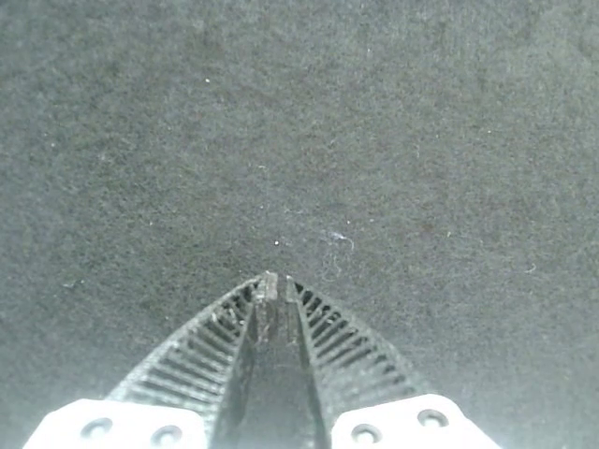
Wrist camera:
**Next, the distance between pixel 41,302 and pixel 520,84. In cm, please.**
Somewhere around 17.5 cm.

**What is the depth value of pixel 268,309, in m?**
That's 0.120 m.

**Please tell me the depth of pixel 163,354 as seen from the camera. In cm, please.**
Roughly 9.4 cm from the viewpoint.

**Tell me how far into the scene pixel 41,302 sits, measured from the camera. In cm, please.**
Depth: 13.6 cm.

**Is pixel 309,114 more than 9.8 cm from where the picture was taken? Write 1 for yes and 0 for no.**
1

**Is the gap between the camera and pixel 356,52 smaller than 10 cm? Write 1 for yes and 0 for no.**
0

